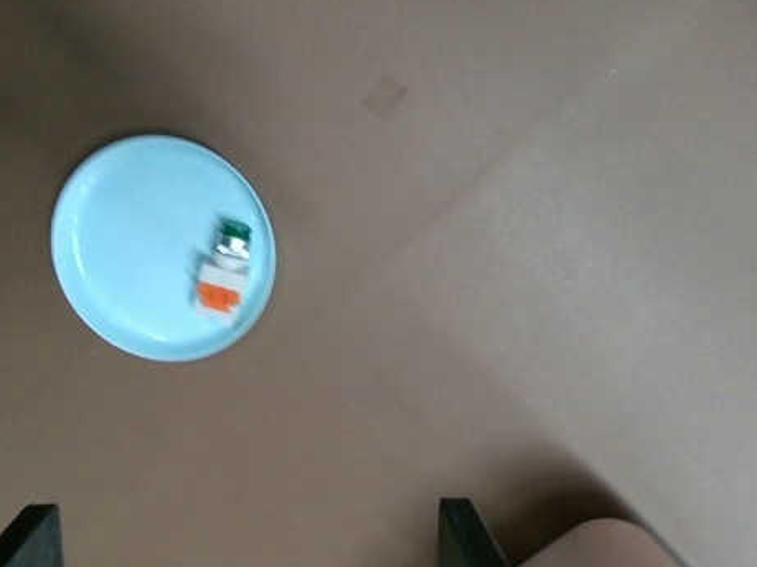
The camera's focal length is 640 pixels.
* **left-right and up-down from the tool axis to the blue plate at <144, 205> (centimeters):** left: 11.2, up: 8.7
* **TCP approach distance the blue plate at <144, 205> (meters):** 0.363
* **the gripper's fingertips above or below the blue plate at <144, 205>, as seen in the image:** below
